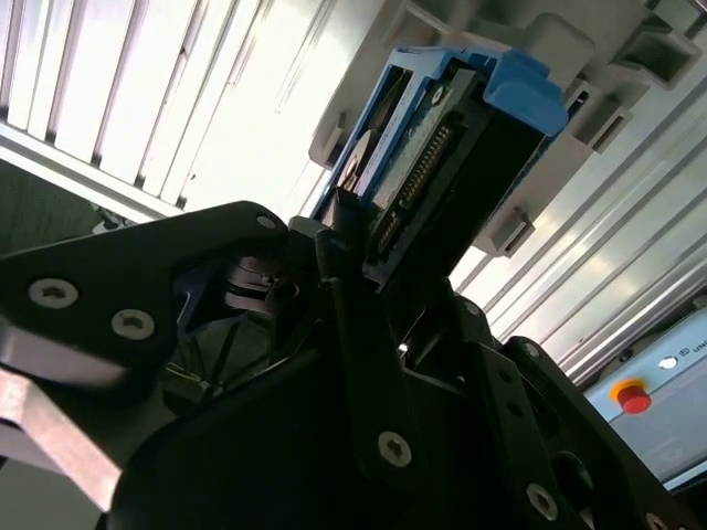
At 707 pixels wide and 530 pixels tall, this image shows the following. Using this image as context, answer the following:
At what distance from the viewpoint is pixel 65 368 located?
63mm

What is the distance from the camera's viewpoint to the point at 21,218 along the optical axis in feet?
4.501

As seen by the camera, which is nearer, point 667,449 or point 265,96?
point 265,96

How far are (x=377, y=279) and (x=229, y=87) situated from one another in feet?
0.964

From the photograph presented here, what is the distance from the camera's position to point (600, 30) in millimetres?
317

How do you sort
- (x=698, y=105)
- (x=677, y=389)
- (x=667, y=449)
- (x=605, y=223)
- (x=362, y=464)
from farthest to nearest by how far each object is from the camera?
(x=667, y=449)
(x=677, y=389)
(x=605, y=223)
(x=698, y=105)
(x=362, y=464)

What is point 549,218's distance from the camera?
40.5 centimetres

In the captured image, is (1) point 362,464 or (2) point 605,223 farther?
(2) point 605,223

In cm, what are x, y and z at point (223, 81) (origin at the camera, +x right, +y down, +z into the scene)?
(-10.3, -14.7, 35.1)

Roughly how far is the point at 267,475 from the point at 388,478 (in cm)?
1.7

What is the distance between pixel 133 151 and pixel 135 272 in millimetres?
357

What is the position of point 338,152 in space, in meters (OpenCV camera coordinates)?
(-0.011, -0.091, 0.363)

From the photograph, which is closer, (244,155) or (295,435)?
(295,435)

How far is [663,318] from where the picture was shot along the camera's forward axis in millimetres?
458

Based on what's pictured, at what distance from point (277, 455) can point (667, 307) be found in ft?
1.712

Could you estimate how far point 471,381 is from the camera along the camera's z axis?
93mm

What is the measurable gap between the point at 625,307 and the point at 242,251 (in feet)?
1.567

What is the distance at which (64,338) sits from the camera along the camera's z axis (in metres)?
0.062

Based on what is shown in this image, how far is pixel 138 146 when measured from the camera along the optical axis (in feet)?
1.253

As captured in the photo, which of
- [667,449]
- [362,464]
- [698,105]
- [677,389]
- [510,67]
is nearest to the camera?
[362,464]

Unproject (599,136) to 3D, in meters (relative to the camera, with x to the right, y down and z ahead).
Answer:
(0.190, -0.097, 0.333)

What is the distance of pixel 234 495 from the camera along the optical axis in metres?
0.056

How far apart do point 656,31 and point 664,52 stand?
1.5 centimetres
